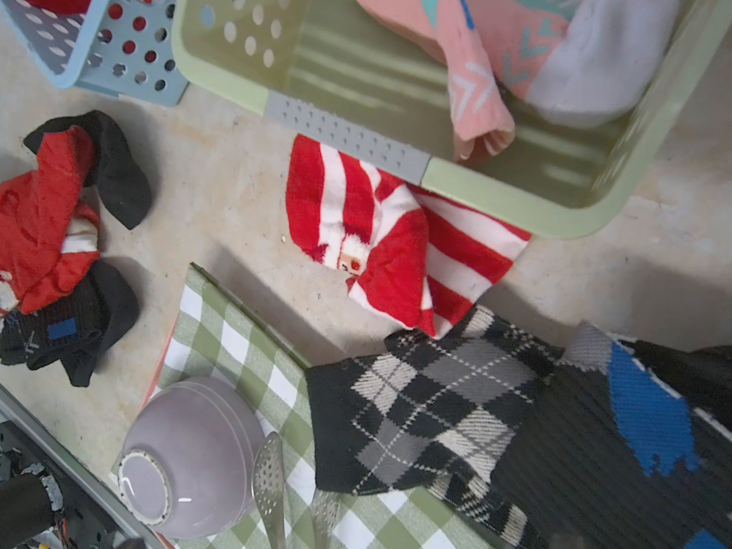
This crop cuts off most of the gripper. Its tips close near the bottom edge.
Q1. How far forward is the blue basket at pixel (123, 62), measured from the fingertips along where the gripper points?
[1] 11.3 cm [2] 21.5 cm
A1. [2]

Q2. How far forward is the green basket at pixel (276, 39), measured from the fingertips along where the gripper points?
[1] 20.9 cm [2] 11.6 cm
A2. [1]

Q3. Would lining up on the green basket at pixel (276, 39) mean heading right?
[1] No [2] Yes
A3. [1]

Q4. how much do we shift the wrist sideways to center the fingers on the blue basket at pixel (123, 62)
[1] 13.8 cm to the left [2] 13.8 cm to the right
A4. [1]

